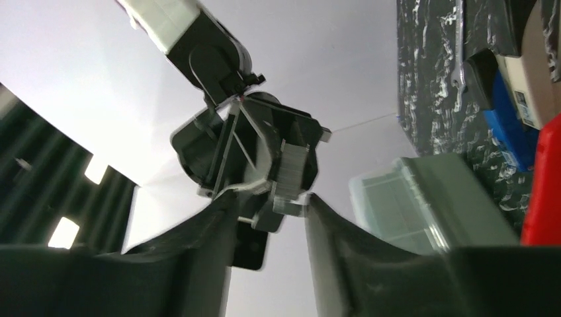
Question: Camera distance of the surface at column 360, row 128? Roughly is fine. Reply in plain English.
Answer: 93 cm, roughly.

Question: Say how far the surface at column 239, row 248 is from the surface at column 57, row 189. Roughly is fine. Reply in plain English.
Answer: Estimated: 293 cm.

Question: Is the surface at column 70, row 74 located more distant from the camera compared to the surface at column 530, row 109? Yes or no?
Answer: yes

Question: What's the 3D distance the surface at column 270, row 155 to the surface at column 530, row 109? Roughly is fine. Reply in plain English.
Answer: Approximately 29 cm.

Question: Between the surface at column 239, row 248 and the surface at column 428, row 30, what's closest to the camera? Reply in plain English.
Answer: Pretty sure it's the surface at column 239, row 248.

